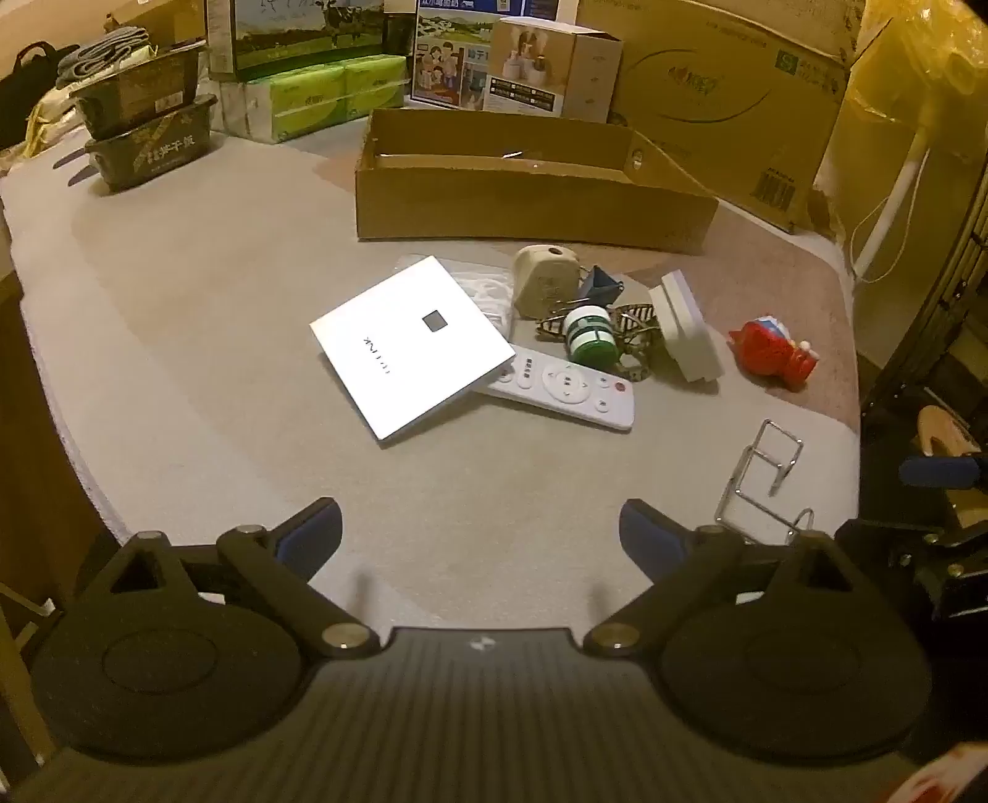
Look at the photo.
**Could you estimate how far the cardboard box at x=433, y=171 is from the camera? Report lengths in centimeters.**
around 32.7 centimetres

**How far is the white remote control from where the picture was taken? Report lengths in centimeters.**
around 26.5 centimetres

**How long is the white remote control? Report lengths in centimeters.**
around 8.4 centimetres

